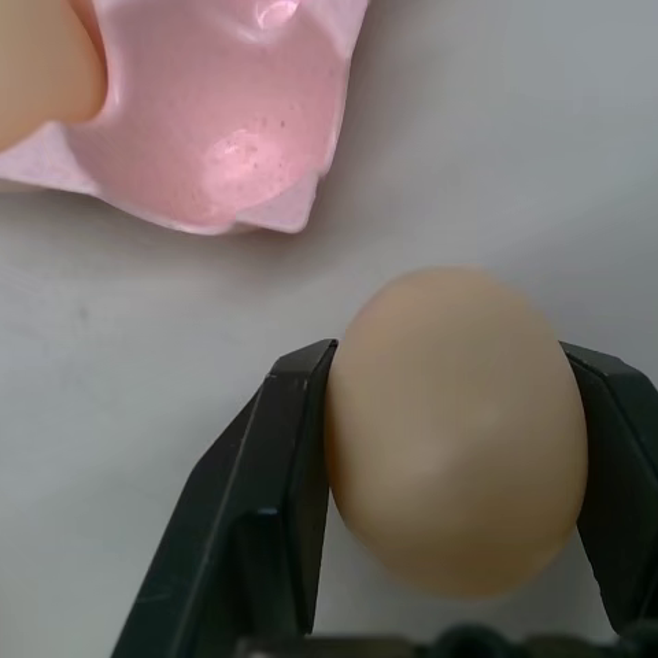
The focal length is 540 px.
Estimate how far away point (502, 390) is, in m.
0.072
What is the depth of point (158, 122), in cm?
10.7
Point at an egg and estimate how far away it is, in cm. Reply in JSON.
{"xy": [458, 432], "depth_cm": 7.0}
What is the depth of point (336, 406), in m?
0.079
